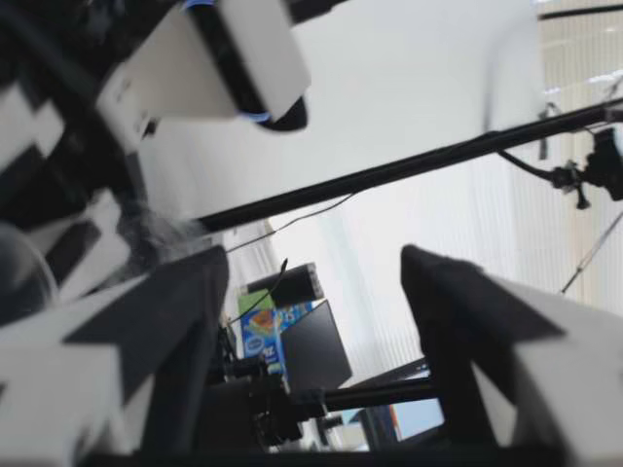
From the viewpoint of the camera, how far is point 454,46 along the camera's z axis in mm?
909

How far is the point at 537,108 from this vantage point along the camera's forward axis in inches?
39.48

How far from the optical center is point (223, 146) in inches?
34.01

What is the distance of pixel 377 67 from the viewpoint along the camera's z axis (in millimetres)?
889

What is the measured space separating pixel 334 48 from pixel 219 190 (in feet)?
0.84

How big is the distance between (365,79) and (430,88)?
10.6cm

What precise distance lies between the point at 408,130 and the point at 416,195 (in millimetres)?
366

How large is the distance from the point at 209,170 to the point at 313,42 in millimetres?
228

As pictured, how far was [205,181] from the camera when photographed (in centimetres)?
87.7

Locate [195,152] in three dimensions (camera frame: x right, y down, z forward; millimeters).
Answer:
(-186, -107, 854)

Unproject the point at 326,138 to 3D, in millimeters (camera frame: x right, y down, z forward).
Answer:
(-6, -134, 910)

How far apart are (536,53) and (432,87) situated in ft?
0.58

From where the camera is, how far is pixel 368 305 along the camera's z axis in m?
1.41

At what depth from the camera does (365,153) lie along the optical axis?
94.1 centimetres

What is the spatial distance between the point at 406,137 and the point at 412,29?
160mm

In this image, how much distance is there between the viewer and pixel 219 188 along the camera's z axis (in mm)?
888

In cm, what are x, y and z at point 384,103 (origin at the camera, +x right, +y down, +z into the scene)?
(7.8, -18.7, 91.5)

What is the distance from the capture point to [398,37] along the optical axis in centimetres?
87.7
